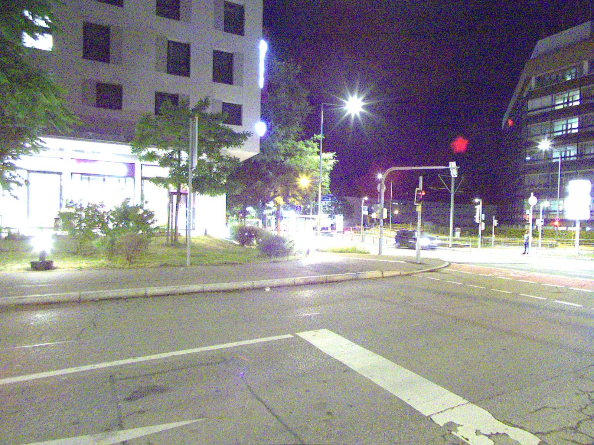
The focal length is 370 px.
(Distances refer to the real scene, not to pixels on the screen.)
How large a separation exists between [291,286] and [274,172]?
1008 inches

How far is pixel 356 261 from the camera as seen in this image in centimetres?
1162

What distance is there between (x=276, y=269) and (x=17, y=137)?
7.75 meters

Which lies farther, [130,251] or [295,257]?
[295,257]

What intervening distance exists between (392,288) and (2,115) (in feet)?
37.0

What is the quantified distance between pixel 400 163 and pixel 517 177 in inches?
2011

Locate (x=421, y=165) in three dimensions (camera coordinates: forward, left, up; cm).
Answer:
(2362, -807, 357)

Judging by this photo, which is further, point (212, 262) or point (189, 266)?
point (212, 262)

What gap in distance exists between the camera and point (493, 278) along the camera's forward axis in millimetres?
10347

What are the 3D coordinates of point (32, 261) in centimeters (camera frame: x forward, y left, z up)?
(808, 581, -82)

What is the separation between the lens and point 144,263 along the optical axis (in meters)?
9.26

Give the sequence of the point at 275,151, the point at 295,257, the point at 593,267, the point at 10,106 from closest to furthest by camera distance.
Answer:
the point at 10,106 → the point at 295,257 → the point at 593,267 → the point at 275,151

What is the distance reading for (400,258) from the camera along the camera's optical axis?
14.6 m

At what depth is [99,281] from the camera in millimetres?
7086

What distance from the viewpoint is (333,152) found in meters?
33.0

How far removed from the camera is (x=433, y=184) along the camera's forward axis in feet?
122

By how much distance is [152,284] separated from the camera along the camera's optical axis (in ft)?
22.9

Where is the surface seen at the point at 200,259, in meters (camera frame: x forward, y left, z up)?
(10.09, 2.66, -0.98)

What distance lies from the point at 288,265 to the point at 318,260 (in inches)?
56.5

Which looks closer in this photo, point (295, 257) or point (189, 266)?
point (189, 266)

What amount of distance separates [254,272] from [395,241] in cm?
2619

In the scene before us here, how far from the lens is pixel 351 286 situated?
831 cm

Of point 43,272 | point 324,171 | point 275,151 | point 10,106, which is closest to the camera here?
point 43,272
